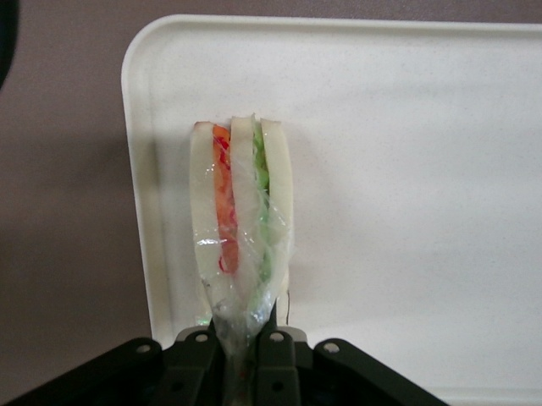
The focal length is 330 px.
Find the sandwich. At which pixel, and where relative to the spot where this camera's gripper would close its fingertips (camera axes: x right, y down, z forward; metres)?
(241, 220), offset (-0.002, -0.047, -0.014)

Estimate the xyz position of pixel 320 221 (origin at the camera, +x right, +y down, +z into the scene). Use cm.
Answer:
(3.0, 0.9, 20.6)

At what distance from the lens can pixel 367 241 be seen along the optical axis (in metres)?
0.211

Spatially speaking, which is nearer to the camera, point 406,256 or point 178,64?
point 178,64

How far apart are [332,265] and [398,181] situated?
0.222ft

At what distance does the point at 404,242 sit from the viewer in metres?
0.211

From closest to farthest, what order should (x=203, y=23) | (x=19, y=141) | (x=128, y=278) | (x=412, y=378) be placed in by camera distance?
(x=203, y=23)
(x=19, y=141)
(x=128, y=278)
(x=412, y=378)

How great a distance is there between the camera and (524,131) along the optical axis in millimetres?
189

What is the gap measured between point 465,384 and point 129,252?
0.878 ft

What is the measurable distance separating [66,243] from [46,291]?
0.141ft

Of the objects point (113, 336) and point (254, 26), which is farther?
point (113, 336)

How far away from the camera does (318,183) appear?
0.198 metres

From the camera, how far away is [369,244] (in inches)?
8.34

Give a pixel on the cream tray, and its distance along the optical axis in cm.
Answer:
[406, 169], 19.6 cm

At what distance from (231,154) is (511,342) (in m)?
0.243

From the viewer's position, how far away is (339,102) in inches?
7.21

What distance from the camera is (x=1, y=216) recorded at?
0.209 metres

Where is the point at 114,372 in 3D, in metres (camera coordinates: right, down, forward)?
(-0.047, 0.049, 0.097)

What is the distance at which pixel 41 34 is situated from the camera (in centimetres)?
17.5
